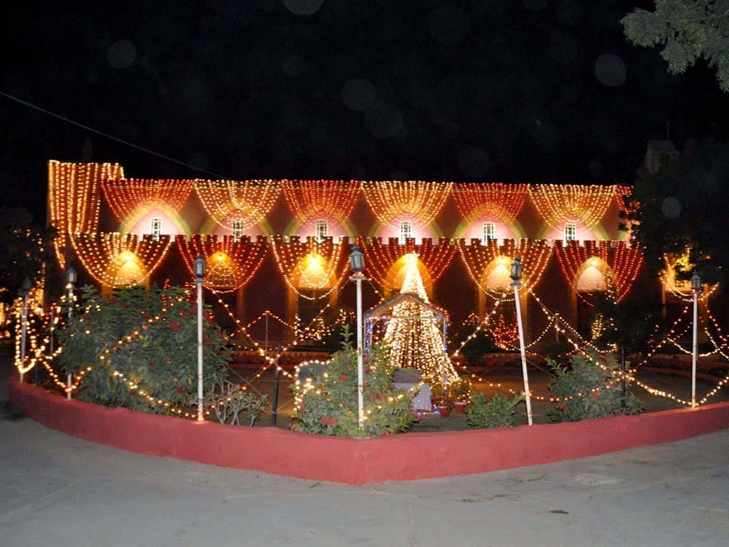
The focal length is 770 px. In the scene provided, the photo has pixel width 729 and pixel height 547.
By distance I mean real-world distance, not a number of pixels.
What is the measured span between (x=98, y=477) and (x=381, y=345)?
3.40 meters

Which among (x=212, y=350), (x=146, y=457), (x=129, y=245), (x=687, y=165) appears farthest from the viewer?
(x=129, y=245)

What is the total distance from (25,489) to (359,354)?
3565 millimetres

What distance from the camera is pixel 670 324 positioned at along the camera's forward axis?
2434cm

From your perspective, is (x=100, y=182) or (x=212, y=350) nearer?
(x=212, y=350)

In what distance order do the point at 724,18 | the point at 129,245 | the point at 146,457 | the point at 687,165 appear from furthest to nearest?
the point at 129,245 → the point at 687,165 → the point at 146,457 → the point at 724,18

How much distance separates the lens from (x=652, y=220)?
22781mm

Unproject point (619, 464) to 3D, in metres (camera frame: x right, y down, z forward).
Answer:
(2.95, 2.21, 8.95)

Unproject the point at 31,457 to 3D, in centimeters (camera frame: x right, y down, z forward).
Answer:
(-396, 219, 920)

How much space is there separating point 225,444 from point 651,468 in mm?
4812

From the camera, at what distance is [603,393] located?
10.5 metres

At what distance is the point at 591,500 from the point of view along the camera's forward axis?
7.34 m

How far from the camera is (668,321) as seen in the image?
2530 centimetres

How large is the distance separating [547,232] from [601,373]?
21179mm

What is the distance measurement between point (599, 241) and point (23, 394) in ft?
71.2

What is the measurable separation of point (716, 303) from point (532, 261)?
21.3 feet

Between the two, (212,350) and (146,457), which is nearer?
(146,457)

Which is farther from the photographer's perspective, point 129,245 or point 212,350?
point 129,245

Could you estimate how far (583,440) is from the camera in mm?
9297

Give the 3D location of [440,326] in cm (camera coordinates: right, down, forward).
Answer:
(170, 120, 1731)

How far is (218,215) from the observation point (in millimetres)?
30219

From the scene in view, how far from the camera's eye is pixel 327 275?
93.5 feet

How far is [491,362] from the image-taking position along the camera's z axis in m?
23.6
